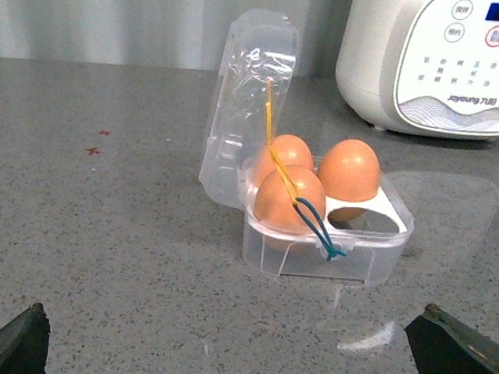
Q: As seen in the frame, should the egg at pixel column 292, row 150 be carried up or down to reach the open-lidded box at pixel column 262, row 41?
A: up
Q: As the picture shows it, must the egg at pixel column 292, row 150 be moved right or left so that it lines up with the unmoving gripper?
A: left
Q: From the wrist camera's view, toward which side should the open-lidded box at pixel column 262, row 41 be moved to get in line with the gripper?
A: left
